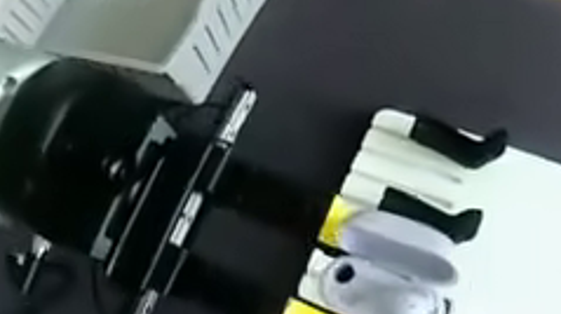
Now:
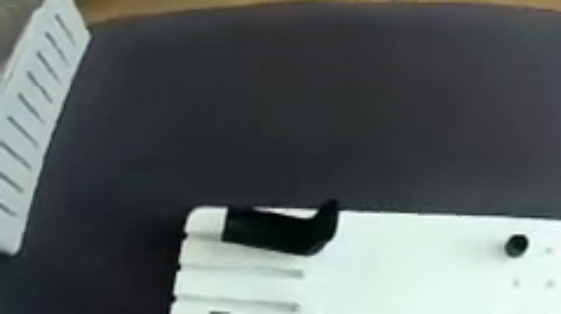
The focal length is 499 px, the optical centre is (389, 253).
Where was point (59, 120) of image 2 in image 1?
[263, 7]
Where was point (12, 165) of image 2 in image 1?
[220, 30]
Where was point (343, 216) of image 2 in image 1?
[507, 146]
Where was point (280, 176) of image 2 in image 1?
[457, 105]
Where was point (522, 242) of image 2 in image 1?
out of view
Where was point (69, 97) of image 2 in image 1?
out of view
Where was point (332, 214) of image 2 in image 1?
[500, 141]
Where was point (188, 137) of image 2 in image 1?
[385, 54]
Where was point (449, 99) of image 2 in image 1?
out of view
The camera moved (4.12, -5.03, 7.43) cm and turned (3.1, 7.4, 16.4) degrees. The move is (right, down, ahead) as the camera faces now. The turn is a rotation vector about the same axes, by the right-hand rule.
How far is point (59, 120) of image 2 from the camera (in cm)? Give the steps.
Same point in image 1: (263, 7)
Lens distortion: too large to triangulate
Depth by eye ≈ 33.5 cm
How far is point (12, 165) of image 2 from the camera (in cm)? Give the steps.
Same point in image 1: (220, 30)
Lens distortion: too large to triangulate
Depth by eye ≈ 28.5 cm
